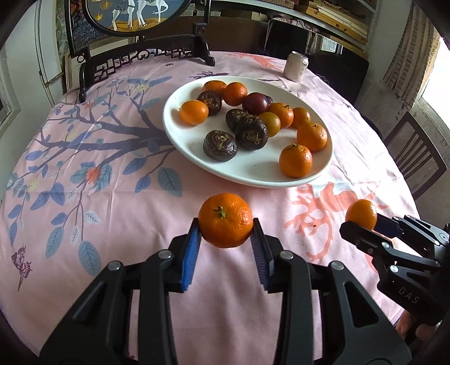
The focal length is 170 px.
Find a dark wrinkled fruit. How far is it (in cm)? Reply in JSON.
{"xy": [219, 143], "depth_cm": 18.8}
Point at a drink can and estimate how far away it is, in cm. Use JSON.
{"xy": [297, 62], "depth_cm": 38.1}
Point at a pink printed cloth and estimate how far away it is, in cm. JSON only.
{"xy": [100, 188], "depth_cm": 16.7}
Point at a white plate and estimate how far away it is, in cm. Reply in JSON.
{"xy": [250, 168], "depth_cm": 20.2}
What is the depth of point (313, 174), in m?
0.18
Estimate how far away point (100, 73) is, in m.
0.32
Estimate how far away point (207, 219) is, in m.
0.10
